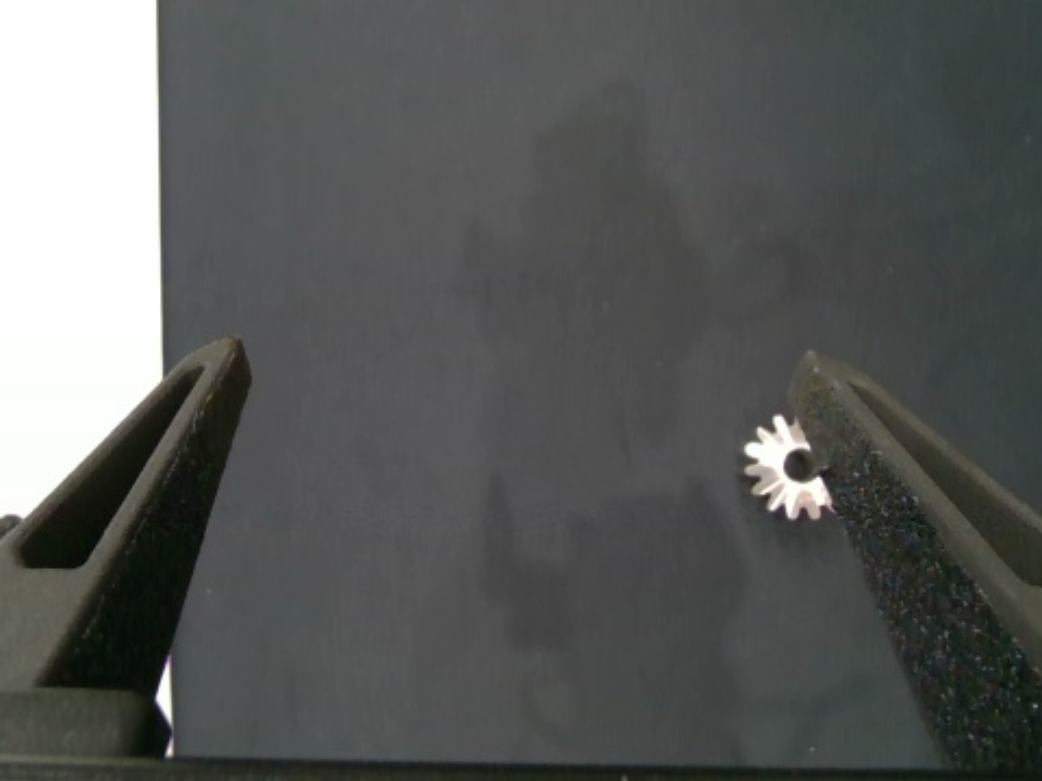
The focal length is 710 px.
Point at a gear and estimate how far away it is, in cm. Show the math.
Position in the image: (797, 495)
Endpoints: (765, 430), (798, 512)
Span in the image = sqrt((798 - 765)**2 + (512 - 430)**2) = 88 px
Real span ~ 4.2 cm
Depth = focal length * real span / span in the image = 710 * 4.2 / 88 = 33.9 cm
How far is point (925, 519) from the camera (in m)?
0.088
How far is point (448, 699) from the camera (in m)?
0.382
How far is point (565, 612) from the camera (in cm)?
37.2
